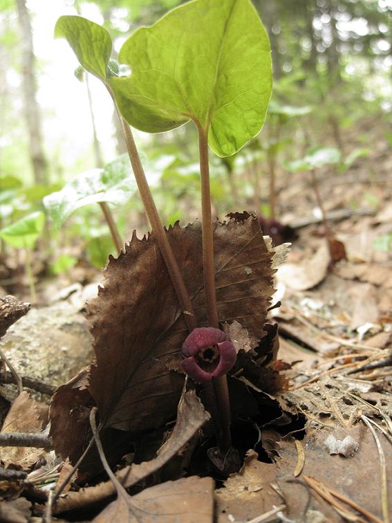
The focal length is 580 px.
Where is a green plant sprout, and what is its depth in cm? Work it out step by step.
Pixel: (104, 68)
Edges: (71, 15), (196, 325)
Size in the image = sqrt((196 - 71)^2 + (325 - 15)^2) = 334 px
True size: about 8.5 cm
Depth = focal length * true size / size in the image = 580 * 8.5 / 334 = 14.8 cm
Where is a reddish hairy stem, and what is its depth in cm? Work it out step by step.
Pixel: (209, 272)
Edges: (198, 126), (222, 452)
Size in the image = sqrt((222 - 198)^2 + (452 - 126)^2) = 327 px
True size: about 8.8 cm
Depth = focal length * true size / size in the image = 580 * 8.8 / 327 = 15.6 cm
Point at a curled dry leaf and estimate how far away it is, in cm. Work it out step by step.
Pixel: (158, 317)
Edges: (65, 437), (254, 217)
Size in the image = sqrt((254 - 65)^2 + (437 - 217)^2) = 290 px
True size: about 8.1 cm
Depth = focal length * true size / size in the image = 580 * 8.1 / 290 = 16.2 cm
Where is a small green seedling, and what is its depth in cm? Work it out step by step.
Pixel: (276, 143)
Edges: (269, 216), (284, 104)
Size in the image = sqrt((284 - 269)^2 + (216 - 104)^2) = 113 px
True size: about 8.0 cm
Depth = focal length * true size / size in the image = 580 * 8.0 / 113 = 41.1 cm
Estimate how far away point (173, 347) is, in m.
0.165
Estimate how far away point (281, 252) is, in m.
0.181
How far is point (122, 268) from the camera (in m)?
0.161
